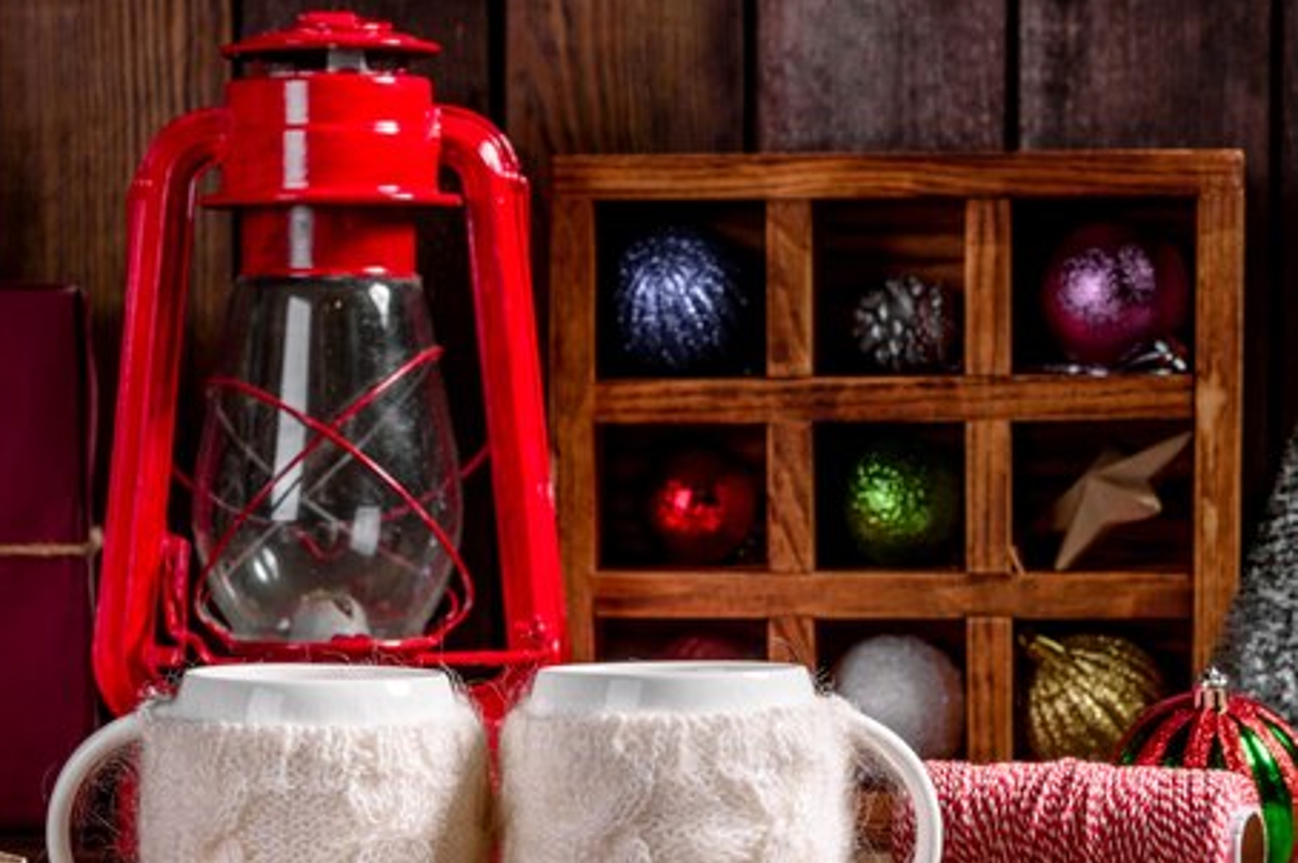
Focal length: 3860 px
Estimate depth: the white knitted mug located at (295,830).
Looks like 99.9 cm.

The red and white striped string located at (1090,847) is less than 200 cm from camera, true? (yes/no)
Yes.

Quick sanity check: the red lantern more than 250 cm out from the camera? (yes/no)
No.

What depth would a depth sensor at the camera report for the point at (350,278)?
Somewhere near 125.4 cm.

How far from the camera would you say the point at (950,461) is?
That's 135.4 cm.

